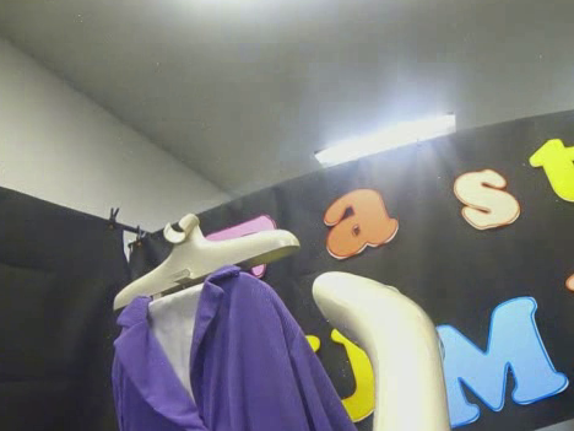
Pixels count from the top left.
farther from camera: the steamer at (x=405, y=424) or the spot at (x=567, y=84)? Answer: the spot at (x=567, y=84)
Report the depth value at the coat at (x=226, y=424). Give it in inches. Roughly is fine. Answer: 18 in
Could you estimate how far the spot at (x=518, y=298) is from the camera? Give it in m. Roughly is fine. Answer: 0.86 m
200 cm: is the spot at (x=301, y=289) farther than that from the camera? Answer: nope
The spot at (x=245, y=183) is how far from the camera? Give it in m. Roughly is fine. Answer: 3.65 m
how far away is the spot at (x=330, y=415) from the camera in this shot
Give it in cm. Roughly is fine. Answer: 45 cm
